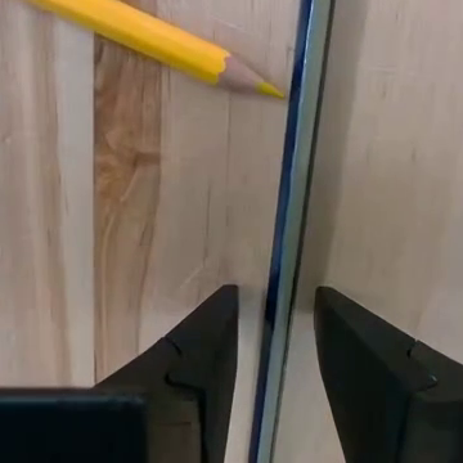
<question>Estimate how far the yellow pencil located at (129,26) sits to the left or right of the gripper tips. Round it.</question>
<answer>3cm left.</answer>
